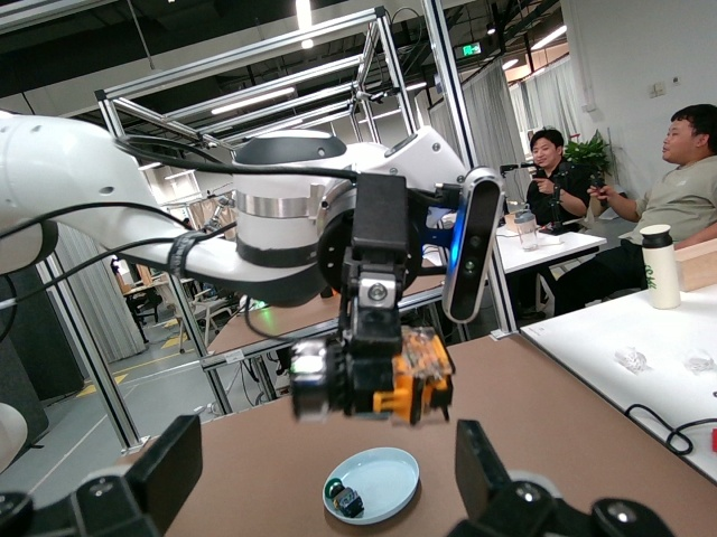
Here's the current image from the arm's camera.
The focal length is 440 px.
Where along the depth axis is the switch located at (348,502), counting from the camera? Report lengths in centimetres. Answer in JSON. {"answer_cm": 74.2}
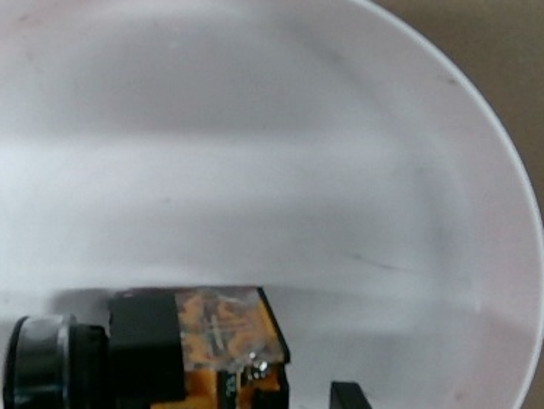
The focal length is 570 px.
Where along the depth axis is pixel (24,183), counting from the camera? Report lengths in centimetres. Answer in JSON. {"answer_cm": 14.6}
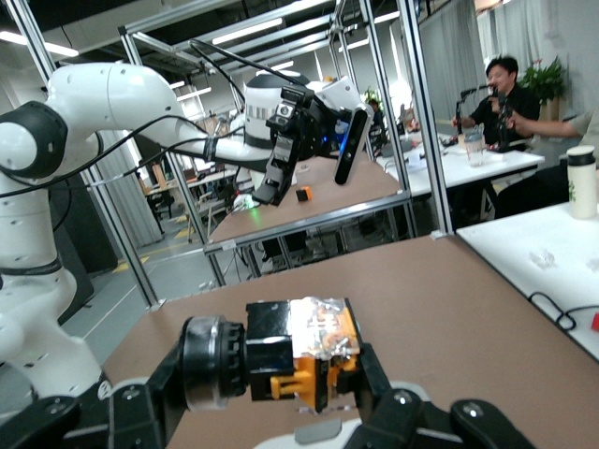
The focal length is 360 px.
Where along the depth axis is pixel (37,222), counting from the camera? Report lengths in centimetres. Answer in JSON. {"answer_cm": 60.7}
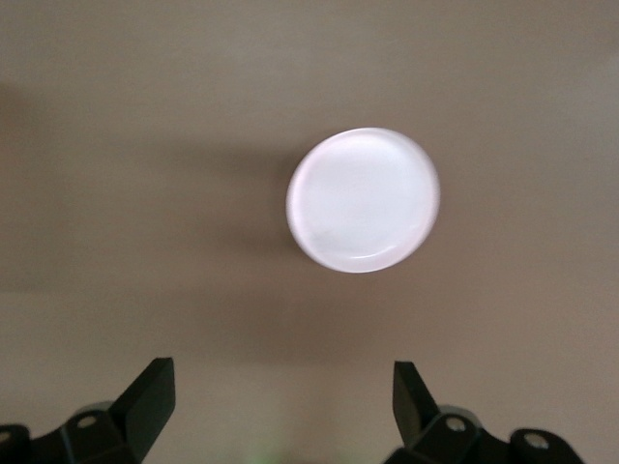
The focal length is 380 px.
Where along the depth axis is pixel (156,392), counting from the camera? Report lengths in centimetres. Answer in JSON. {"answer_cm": 13.2}
